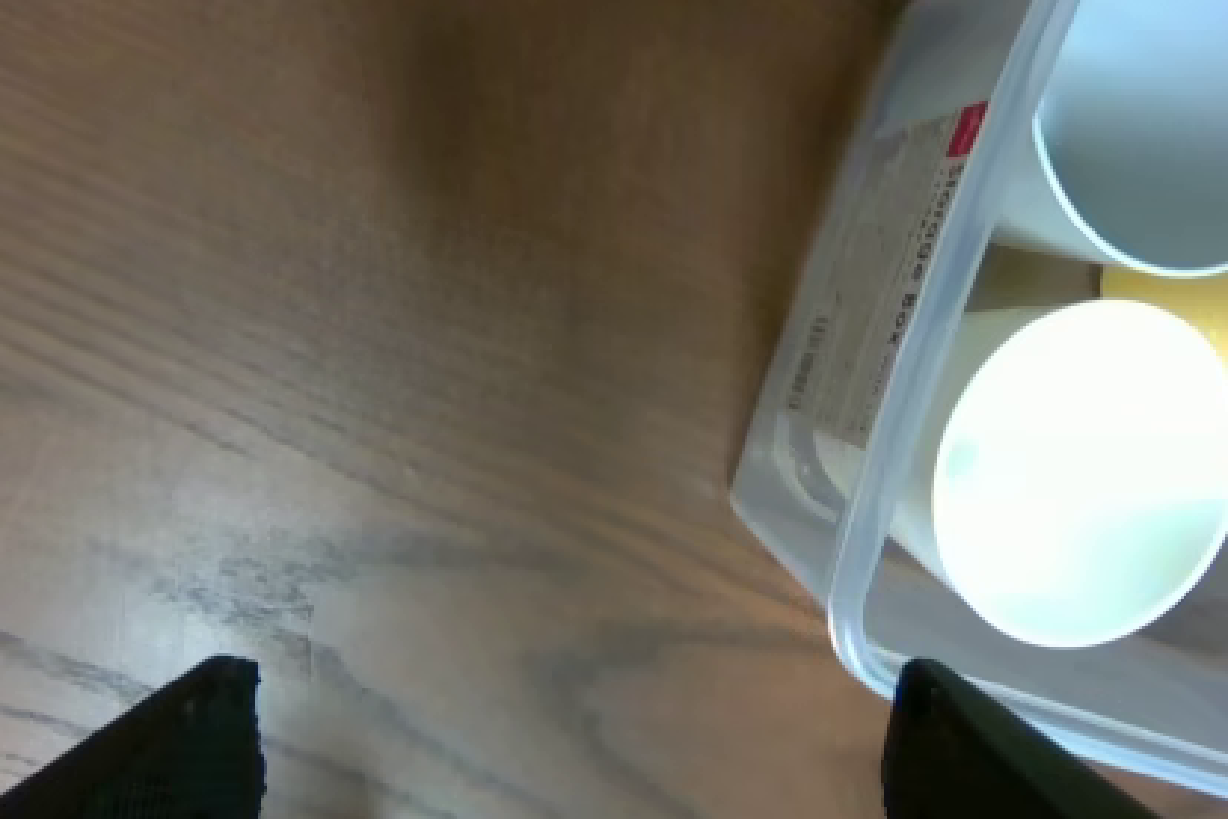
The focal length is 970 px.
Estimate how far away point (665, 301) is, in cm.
27.8
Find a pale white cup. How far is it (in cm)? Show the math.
Location: (1075, 473)
Opposite edges: (1021, 640), (1134, 302)
Size in pixels = sqrt((1134 - 1021)^2 + (640 - 302)^2) = 356 px
True size ≈ 7.7 cm
Depth = focal length * true size / size in pixels = 970 * 7.7 / 356 = 21.0 cm
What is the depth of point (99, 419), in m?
0.254
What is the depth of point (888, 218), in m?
0.245
